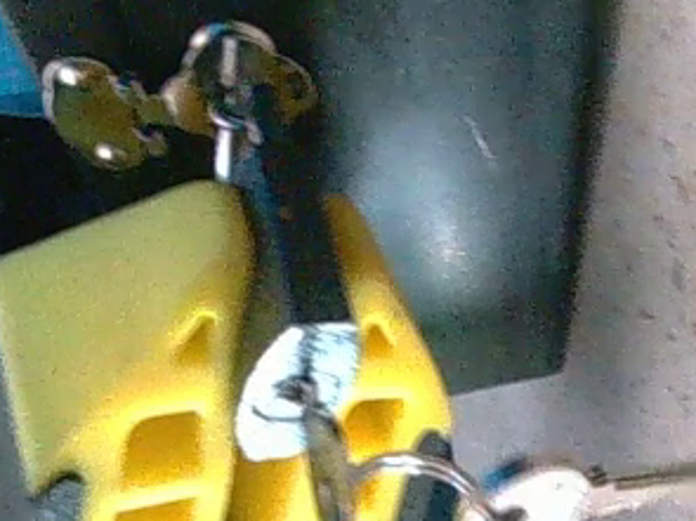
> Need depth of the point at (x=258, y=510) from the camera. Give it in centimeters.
12.9 centimeters
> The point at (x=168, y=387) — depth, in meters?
0.112 meters
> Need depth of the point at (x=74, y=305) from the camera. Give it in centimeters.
12.0 centimeters
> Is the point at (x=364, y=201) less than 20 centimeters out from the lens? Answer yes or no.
yes
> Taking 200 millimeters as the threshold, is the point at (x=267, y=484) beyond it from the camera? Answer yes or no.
no
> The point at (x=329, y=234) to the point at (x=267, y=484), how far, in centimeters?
3.5 centimeters
